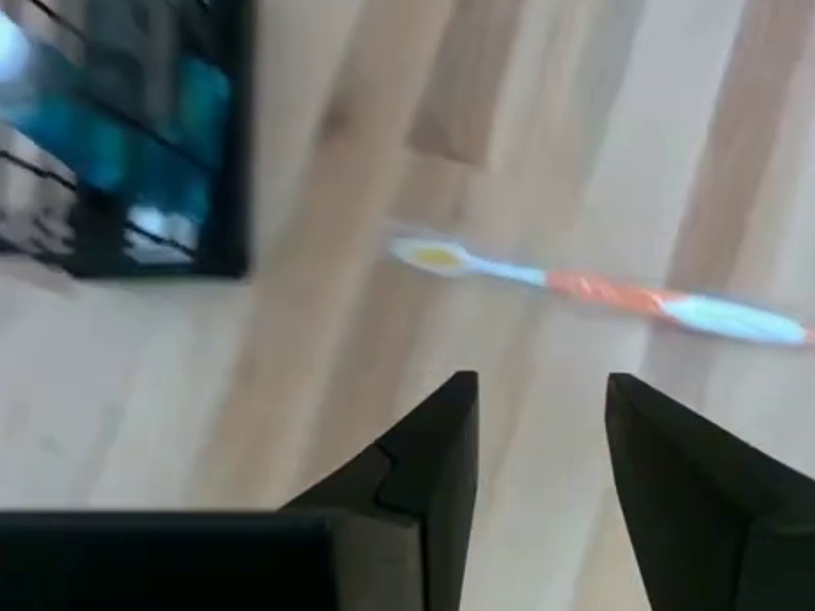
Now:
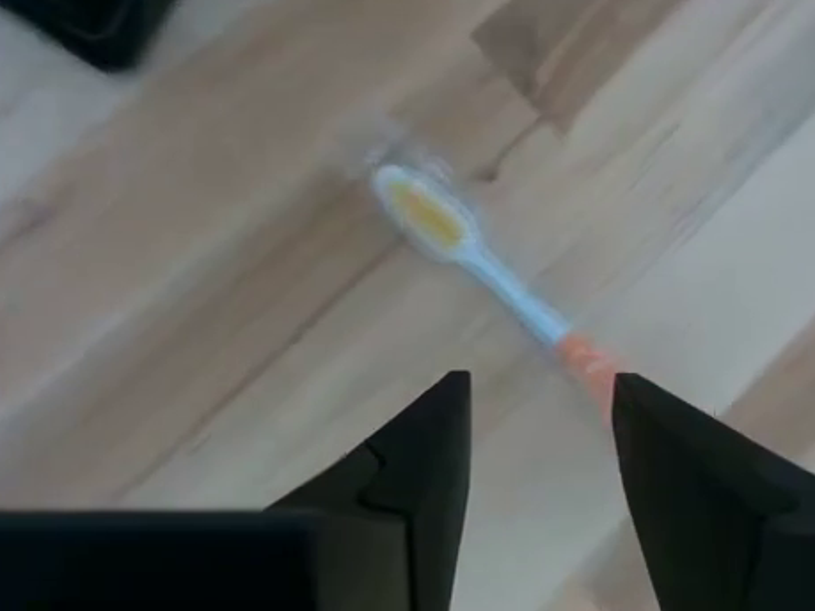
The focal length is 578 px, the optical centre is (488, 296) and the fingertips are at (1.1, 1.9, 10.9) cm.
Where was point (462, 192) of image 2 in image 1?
[446, 232]
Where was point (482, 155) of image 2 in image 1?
[445, 206]
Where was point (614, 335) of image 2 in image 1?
[576, 261]
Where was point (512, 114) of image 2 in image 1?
[451, 174]
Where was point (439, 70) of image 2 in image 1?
[399, 175]
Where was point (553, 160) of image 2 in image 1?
[490, 184]
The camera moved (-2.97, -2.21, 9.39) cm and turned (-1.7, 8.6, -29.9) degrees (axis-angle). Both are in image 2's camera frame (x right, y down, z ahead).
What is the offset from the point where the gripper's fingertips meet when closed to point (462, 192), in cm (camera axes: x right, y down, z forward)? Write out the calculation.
Same point in image 1: (446, 232)
Lens distortion: small
Without the rotation = (446, 232) rotated by (1.7, -8.6, 29.9) degrees = (404, 179)
Shift in x = 404 - 462 = -58 px
Pixels from centre = 404 - 488 = -84 px
Depth = (focal length * move right - pixels from centre * move ahead) / shift = (578 * (-2.97) - (-84) * 9.39) / (-58) = (-1716.66 - (-788.76)) / (-58) = -927.9 / (-58) = 16.0 cm
Right of the camera = (x - centre x) * depth / focal length = (462 - 488) * 16.0 / 578 = -0.7 cm
Down from the camera = (y - centre y) * depth / focal length = (192 - 296) * 16.0 / 578 = -2.9 cm
From the fingertips = (right, down, depth) - fingertips = (-0.7, -2.9, 16.0) - (1.1, 1.9, 10.9) = (-1.8, -4.8, 5.1) cm
Between the fingers? no
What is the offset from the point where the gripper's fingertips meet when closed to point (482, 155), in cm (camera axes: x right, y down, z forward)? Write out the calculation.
Same point in image 1: (445, 206)
Lens distortion: small
Without the rotation = (445, 206) rotated by (1.7, -8.6, 29.9) degrees = (416, 155)
Shift in x = 416 - 482 = -66 px
Pixels from centre = 416 - 488 = -72 px
Depth = (focal length * move right - pixels from centre * move ahead) / shift = (578 * (-2.97) - (-72) * 9.39) / (-66) = (-1716.66 - (-676.08)) / (-66) = -1040.58 / (-66) = 15.8 cm
Right of the camera = (x - centre x) * depth / focal length = (482 - 488) * 15.8 / 578 = -0.2 cm
Down from the camera = (y - centre y) * depth / focal length = (155 - 296) * 15.8 / 578 = -3.9 cm
From the fingertips = (right, down, depth) - fingertips = (-0.2, -3.9, 15.8) - (1.1, 1.9, 10.9) = (-1.3, -5.8, 4.9) cm
Between the fingers? no
